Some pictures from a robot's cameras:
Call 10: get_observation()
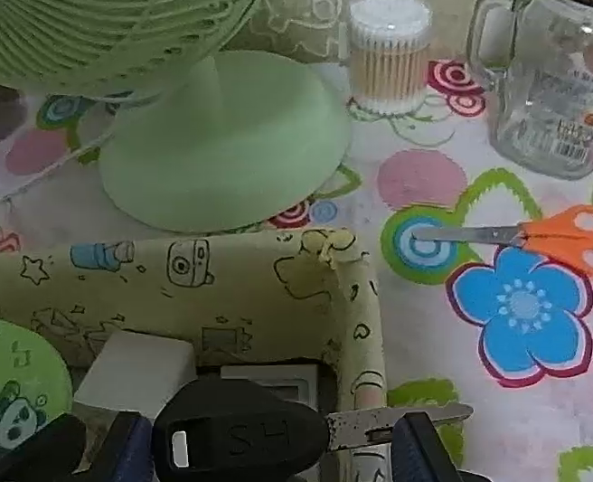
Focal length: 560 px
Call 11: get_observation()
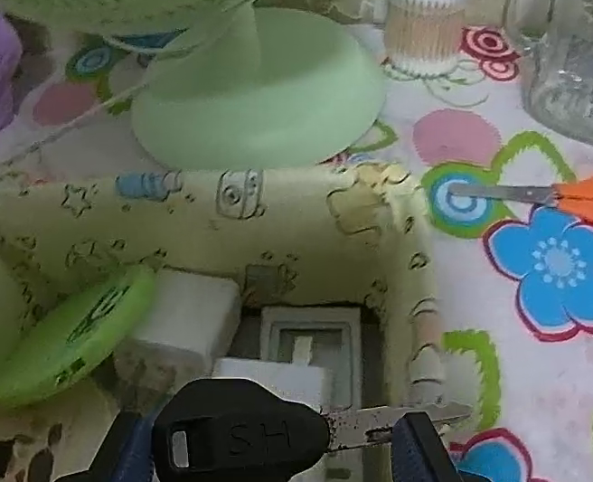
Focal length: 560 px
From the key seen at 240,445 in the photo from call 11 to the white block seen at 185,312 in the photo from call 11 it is 0.105 m.
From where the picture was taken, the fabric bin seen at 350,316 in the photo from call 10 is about 0.182 m away.
